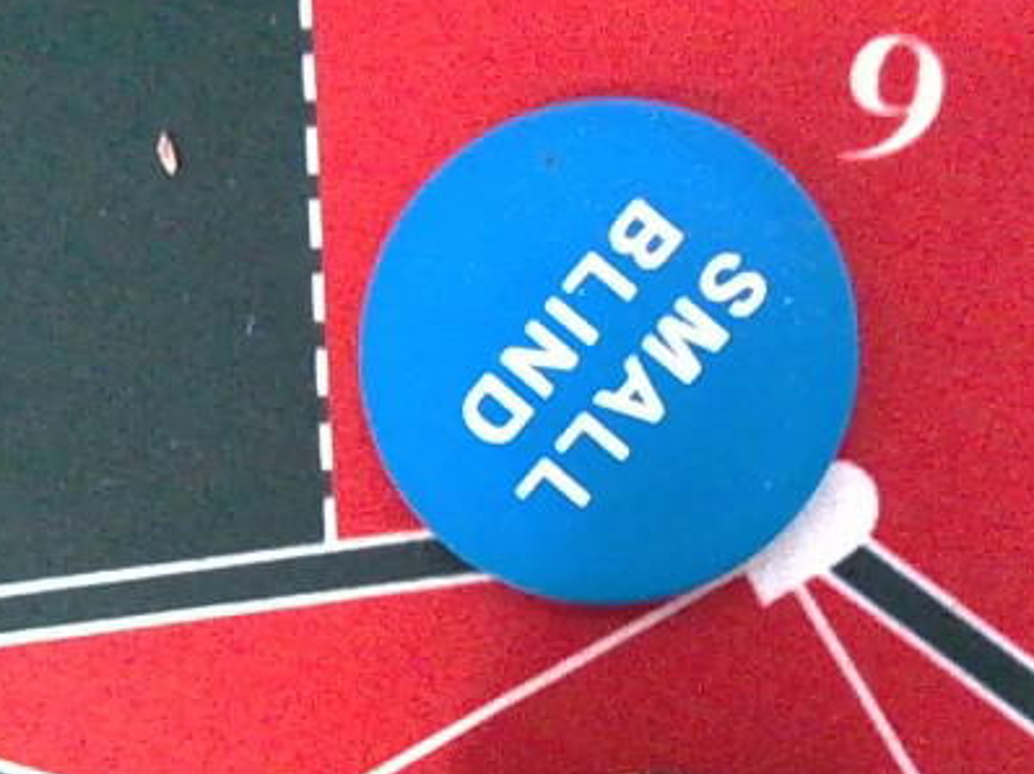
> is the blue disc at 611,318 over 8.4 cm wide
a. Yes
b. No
b. No
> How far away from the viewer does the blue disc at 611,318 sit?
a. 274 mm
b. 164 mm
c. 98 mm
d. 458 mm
c. 98 mm
